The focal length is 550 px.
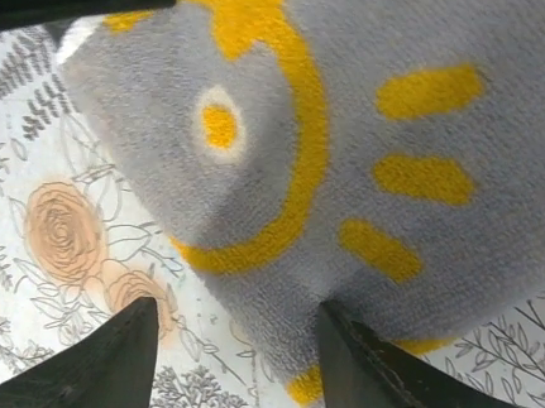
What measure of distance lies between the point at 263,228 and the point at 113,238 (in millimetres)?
68

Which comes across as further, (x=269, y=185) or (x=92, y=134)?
(x=92, y=134)

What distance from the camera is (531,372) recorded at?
139 mm

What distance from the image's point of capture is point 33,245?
0.679 ft

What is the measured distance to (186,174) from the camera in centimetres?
15.6

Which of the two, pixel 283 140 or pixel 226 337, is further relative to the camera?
pixel 226 337

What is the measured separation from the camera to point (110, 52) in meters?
0.158

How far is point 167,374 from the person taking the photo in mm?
190

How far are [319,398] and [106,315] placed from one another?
0.084 meters

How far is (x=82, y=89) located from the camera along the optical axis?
167 millimetres

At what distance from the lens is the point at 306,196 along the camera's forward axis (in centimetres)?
14.0

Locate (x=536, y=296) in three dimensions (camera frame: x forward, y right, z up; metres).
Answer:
(0.136, 0.064, -0.023)

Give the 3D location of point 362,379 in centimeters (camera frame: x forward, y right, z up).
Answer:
(9.3, 1.5, -3.0)

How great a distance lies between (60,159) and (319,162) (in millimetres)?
103

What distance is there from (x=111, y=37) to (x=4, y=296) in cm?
12.5

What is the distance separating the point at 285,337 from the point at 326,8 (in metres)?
0.088

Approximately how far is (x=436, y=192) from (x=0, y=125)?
0.161m

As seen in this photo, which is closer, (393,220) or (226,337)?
(393,220)

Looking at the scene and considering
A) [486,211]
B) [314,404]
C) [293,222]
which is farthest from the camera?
[314,404]

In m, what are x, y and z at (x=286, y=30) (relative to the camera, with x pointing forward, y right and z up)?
(0.135, 0.003, 0.041)

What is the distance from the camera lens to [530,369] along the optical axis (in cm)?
13.9

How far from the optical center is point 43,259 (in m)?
0.206

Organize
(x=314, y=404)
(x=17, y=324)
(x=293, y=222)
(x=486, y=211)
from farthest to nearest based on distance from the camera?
(x=17, y=324) → (x=314, y=404) → (x=293, y=222) → (x=486, y=211)
